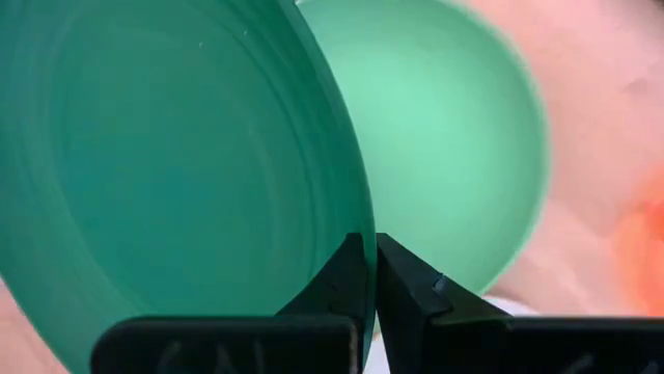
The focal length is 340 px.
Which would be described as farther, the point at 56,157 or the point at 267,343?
the point at 56,157

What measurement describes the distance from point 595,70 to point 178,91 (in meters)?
0.298

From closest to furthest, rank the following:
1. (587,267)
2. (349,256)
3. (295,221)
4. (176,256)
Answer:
1. (349,256)
2. (295,221)
3. (176,256)
4. (587,267)

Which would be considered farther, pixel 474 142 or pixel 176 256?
pixel 474 142

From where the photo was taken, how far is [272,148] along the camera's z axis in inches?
5.35

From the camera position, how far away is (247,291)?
15.2 centimetres

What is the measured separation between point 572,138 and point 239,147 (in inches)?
10.17

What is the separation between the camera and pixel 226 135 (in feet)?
0.458

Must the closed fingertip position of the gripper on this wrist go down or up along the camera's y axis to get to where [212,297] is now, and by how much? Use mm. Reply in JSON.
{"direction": "down", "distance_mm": 33}

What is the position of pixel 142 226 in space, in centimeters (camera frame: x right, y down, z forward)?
(-9.3, 1.8, 16.3)

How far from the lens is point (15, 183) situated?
168mm

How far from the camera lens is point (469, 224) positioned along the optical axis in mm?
270

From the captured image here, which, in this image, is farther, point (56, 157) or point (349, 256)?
point (56, 157)

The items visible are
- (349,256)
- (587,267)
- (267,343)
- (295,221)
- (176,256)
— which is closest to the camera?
(267,343)

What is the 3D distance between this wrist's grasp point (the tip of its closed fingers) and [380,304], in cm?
2.3

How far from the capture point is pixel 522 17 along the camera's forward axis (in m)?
0.268

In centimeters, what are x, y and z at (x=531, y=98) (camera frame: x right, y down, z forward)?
(15.8, -7.2, 26.5)

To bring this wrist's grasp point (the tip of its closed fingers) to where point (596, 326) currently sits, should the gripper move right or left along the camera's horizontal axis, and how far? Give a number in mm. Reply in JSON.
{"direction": "right", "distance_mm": 17}

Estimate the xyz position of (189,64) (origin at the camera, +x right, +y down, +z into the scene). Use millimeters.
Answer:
(-58, -50, 136)

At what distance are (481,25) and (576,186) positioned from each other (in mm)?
147

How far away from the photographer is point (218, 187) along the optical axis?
146mm

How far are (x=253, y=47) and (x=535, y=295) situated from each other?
0.274m

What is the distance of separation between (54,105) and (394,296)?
0.180 meters

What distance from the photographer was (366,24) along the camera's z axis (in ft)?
0.896

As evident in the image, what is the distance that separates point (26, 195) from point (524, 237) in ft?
1.066

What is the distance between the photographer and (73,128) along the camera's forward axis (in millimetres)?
160

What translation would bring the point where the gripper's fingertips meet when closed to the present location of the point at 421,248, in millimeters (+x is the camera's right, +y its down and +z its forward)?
(63, 31, 169)
